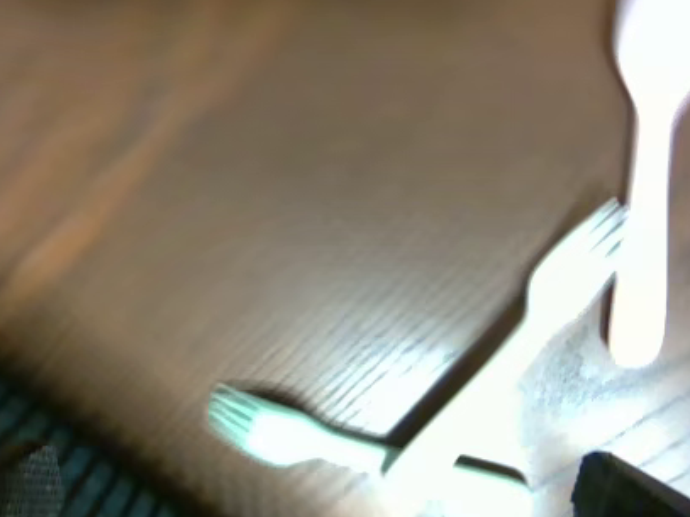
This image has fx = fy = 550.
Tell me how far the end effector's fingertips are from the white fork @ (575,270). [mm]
179 mm
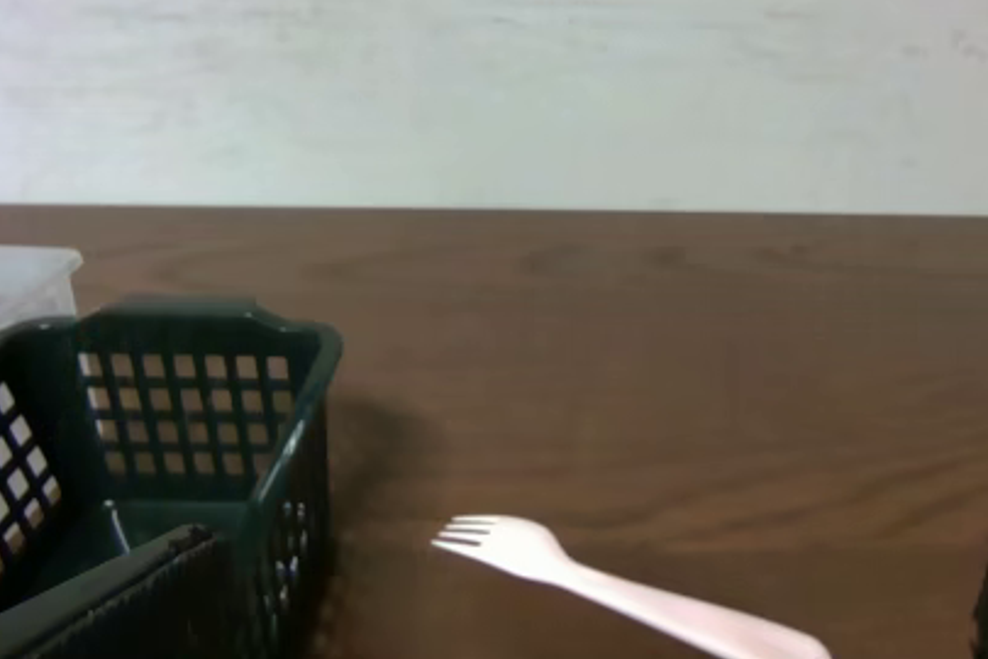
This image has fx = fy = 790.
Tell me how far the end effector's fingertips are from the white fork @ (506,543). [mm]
238 mm
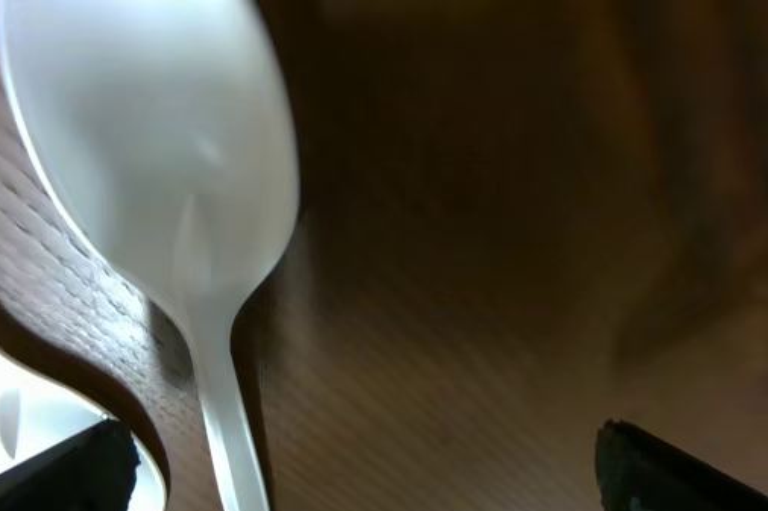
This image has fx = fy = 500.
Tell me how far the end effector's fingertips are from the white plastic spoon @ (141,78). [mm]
73 mm
